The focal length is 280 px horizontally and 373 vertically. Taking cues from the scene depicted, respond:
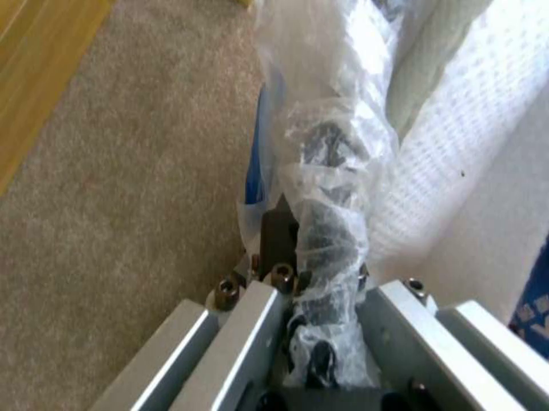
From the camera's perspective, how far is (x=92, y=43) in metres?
0.36

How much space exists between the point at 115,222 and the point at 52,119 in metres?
0.12

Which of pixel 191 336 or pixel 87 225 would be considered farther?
pixel 87 225

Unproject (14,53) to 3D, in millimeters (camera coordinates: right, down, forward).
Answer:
(-258, -115, 275)

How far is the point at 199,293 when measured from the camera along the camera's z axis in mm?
346

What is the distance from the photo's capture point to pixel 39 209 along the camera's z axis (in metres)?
0.32

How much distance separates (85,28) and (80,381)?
0.32 m

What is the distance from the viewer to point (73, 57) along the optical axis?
1.127 ft

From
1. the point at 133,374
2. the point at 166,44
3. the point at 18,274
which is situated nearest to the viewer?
the point at 133,374

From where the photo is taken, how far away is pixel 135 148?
35.4 cm

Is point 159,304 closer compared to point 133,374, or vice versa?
point 133,374

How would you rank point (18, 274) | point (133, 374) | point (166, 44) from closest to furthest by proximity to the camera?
point (133, 374), point (18, 274), point (166, 44)

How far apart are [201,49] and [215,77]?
37 millimetres

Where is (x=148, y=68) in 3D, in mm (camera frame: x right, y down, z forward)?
(-167, -140, 373)

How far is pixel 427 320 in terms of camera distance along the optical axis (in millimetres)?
76

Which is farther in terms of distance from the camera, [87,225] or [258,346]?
[87,225]

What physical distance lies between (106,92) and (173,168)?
0.11 m

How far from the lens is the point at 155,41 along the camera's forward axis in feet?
1.25

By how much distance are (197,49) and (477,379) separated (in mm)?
413

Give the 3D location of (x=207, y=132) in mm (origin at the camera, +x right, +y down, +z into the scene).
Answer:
(-89, -76, 377)

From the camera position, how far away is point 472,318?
7.7cm

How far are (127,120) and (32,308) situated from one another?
7.64 inches

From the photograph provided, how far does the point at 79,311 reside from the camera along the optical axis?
317 mm
